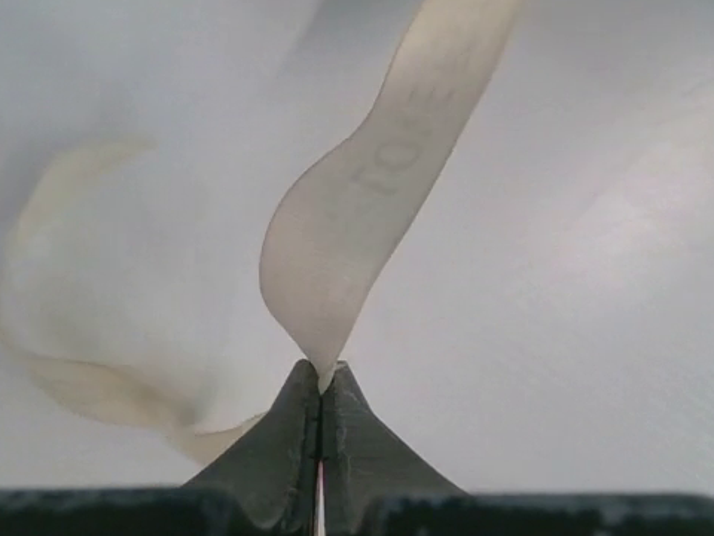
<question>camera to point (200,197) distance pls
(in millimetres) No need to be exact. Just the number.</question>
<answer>219</answer>
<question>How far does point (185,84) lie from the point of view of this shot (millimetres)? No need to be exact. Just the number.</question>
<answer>204</answer>
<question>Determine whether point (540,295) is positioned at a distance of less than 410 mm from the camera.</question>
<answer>yes</answer>
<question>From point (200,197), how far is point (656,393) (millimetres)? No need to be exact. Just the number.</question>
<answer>185</answer>
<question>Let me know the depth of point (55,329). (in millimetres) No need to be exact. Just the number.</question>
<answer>241</answer>
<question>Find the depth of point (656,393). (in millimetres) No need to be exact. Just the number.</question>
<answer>245</answer>
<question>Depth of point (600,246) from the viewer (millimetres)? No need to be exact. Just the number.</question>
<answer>223</answer>
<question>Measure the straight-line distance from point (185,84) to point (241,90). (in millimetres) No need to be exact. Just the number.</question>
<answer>18</answer>
